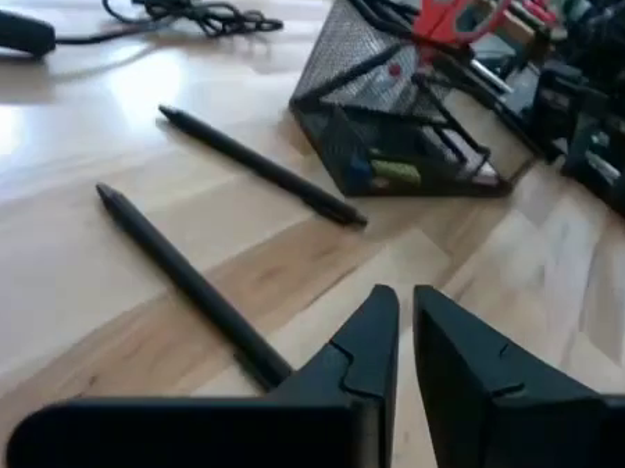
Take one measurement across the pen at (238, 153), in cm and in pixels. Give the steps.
Physical span ≈ 14.4 cm
Opposite edges: (159, 107), (363, 226)
Span in the image = √((363 − 159)² + (226 − 107)²) = 236 px
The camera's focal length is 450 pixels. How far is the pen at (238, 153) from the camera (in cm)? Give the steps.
Distance from the camera = focal length × physical span ÷ span in the image = 450 × 14.4 ÷ 236 = 27.5 cm
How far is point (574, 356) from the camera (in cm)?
29.7
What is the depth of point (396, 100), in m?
0.36
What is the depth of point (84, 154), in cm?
22.0
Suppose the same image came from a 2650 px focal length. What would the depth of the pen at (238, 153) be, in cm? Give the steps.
Distance from the camera = focal length × physical span ÷ span in the image = 2650 × 14.4 ÷ 236 = 161.7 cm
